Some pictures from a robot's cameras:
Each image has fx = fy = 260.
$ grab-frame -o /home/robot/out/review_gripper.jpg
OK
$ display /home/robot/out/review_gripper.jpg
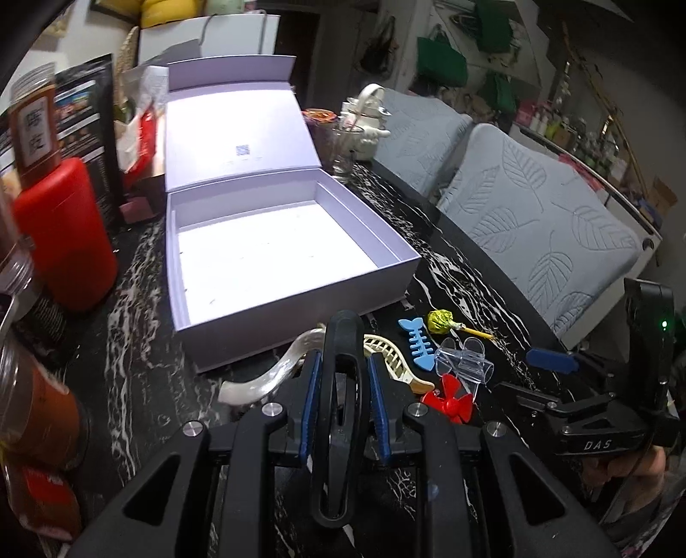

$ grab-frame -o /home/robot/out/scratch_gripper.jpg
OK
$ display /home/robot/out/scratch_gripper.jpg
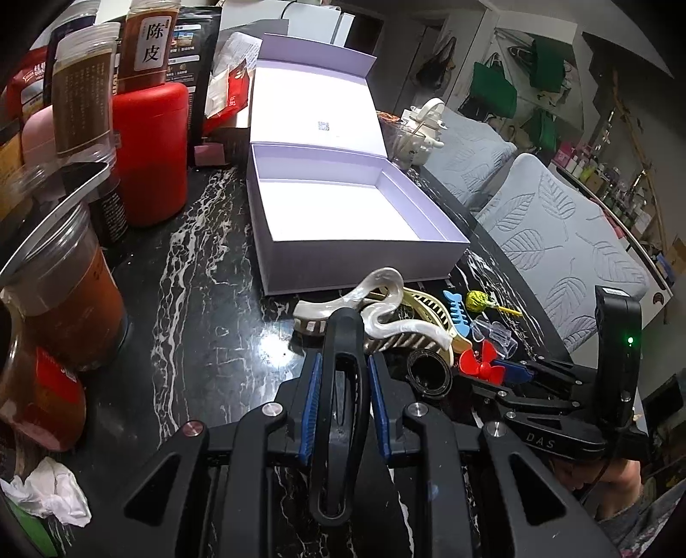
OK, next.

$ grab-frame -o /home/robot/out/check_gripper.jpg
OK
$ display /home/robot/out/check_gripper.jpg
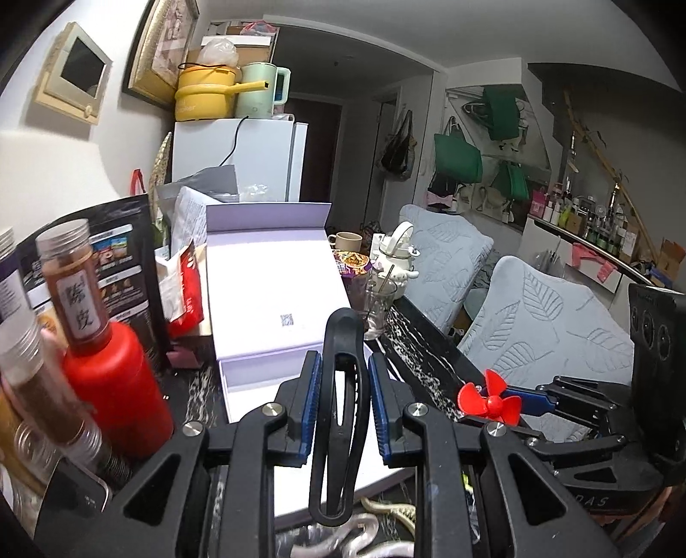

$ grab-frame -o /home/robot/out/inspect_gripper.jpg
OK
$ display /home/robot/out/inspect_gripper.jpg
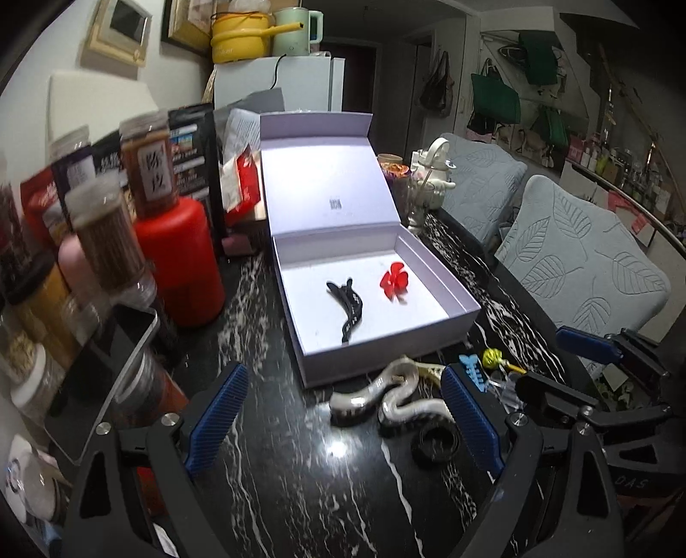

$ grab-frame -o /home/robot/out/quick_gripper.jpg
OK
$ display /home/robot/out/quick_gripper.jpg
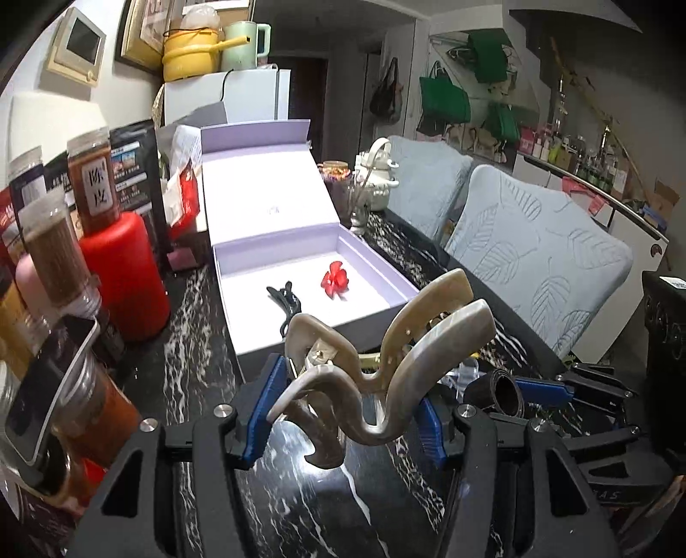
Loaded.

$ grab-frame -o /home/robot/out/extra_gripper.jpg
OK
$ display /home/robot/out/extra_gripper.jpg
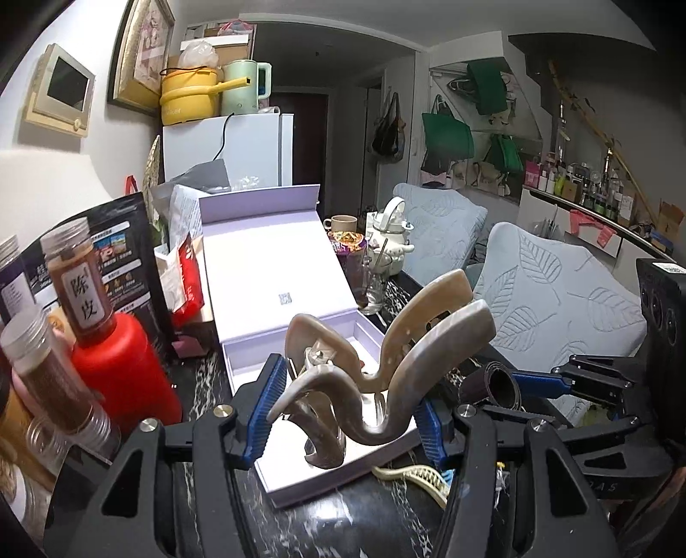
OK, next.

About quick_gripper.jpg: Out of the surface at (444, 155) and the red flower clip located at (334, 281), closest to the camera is the red flower clip located at (334, 281).
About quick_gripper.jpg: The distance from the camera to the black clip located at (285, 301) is 33.6 centimeters.
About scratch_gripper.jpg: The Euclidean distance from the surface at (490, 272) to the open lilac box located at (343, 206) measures 24.4 centimeters.
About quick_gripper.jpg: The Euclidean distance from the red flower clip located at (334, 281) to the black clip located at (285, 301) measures 7.8 centimeters.
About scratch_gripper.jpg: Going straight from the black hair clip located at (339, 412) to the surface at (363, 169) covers 38.5 centimeters.
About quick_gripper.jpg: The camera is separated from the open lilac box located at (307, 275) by 41.5 centimeters.
